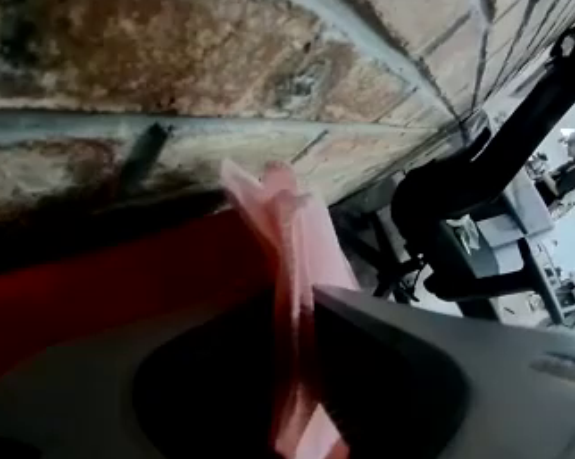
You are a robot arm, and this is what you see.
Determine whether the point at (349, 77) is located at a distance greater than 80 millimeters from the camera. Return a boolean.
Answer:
true
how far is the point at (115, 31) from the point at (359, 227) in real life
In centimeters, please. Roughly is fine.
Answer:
Around 130 centimeters, point to point.
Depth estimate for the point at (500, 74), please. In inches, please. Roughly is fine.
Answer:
Its depth is about 15 inches.
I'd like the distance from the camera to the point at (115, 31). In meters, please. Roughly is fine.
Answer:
I'd estimate 0.04 meters.
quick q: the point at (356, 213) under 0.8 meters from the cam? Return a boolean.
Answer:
false
